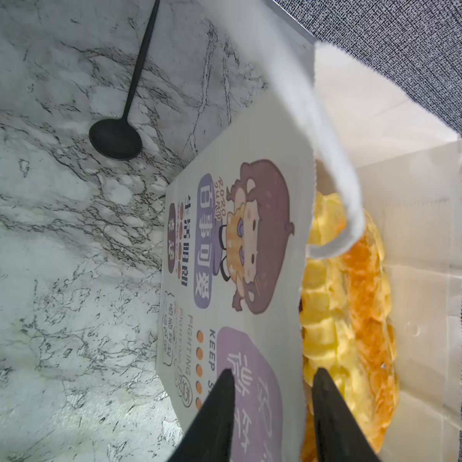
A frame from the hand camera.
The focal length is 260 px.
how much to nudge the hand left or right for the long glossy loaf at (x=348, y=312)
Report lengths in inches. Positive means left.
-2
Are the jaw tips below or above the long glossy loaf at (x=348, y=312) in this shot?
below
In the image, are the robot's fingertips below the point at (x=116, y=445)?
no
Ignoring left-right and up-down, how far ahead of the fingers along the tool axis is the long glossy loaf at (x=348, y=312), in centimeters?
5
